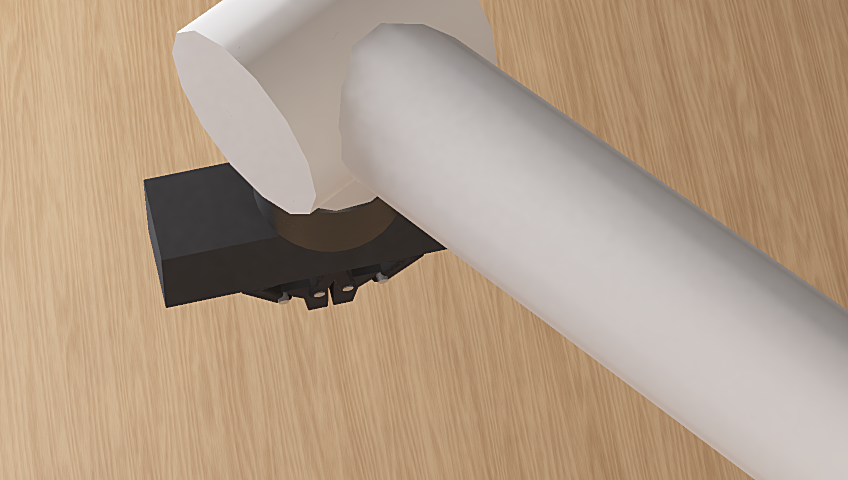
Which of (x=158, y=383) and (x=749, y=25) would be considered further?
(x=749, y=25)

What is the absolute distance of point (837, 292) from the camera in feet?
5.63

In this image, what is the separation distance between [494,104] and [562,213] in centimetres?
5.2

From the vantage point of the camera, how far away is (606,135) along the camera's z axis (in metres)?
1.77

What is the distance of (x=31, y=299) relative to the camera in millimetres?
1708

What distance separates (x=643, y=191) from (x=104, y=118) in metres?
0.83

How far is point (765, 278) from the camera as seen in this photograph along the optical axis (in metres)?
0.95

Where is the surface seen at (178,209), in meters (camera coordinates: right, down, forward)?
(-0.095, -0.012, 1.177)

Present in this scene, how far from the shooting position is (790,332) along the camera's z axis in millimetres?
936

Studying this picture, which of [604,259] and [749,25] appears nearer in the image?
[604,259]

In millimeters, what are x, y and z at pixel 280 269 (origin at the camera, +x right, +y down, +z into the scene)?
(-57, 12, 1209)

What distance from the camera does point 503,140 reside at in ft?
3.29

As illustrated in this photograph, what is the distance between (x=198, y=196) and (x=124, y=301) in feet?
1.76

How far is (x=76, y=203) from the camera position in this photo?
5.710 ft

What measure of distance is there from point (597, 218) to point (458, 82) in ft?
0.26

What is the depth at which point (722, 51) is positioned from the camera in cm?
179.9

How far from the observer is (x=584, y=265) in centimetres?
97.2

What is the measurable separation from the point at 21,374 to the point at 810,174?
466 millimetres

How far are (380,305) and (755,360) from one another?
2.573ft

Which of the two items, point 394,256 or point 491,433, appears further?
point 491,433

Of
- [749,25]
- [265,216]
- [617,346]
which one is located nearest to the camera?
[617,346]

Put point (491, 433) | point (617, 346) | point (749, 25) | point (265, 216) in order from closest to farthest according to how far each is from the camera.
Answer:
point (617, 346) → point (265, 216) → point (491, 433) → point (749, 25)

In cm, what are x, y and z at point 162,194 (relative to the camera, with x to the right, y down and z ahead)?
(-10.1, -1.8, 117.9)
